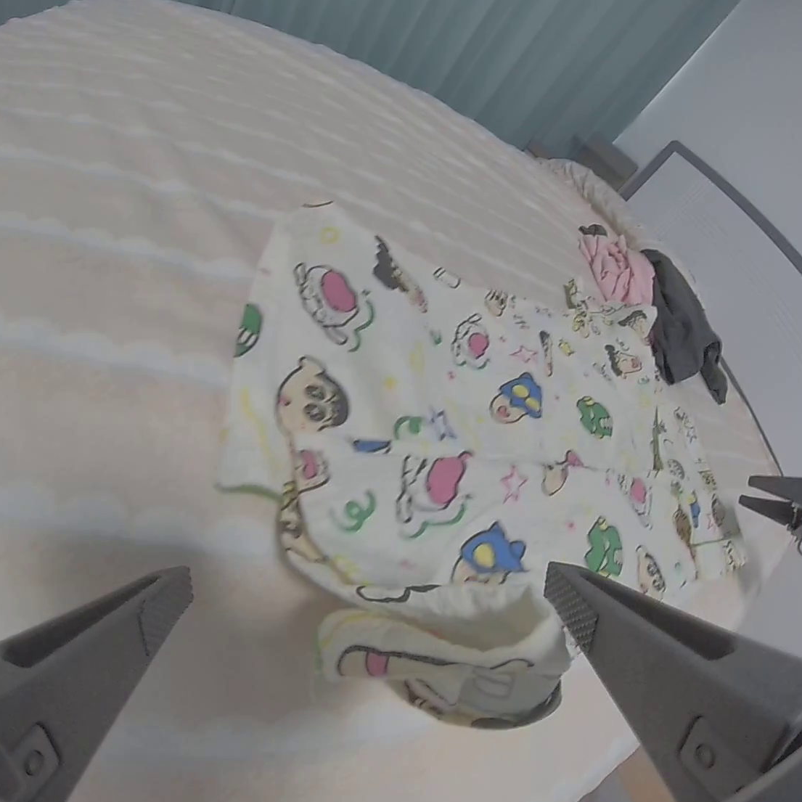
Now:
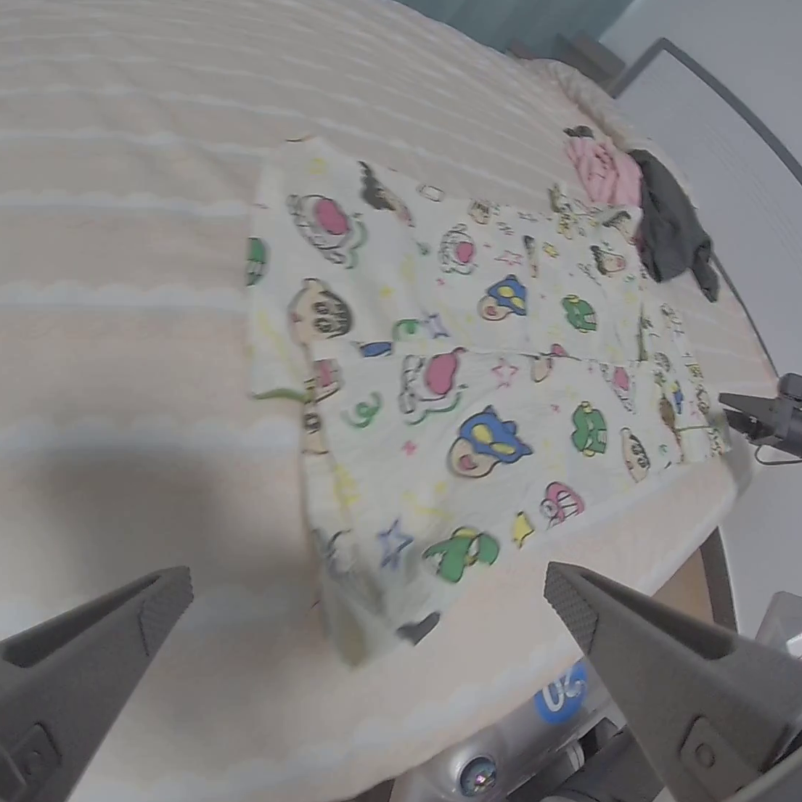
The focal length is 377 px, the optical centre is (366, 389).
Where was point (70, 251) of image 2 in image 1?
[48, 287]
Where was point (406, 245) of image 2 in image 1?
[417, 332]
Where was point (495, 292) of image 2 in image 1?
[508, 390]
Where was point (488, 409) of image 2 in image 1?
[495, 526]
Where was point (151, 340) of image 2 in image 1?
[112, 403]
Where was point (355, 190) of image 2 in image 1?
[367, 266]
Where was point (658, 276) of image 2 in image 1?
[670, 378]
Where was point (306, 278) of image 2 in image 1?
[302, 356]
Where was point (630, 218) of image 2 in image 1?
[645, 317]
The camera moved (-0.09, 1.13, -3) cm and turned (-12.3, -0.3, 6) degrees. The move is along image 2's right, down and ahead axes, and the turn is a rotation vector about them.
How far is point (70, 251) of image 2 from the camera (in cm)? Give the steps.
In image 1: (48, 287)
Lens distortion: too large to triangulate
Estimated depth ≈ 17.4 cm
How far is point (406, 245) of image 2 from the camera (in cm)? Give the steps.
In image 1: (417, 332)
Lens distortion: small
Without the rotation = (417, 332) rotated by (12.3, 0.3, -6) degrees = (411, 240)
Disparity in x = 411 - 406 = 5 px, too small to triangulate
Estimated depth ≈ 25.5 cm
